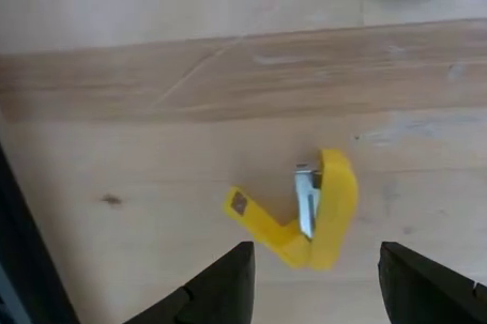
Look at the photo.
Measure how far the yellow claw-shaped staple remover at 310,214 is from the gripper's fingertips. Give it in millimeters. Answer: approx 13 mm
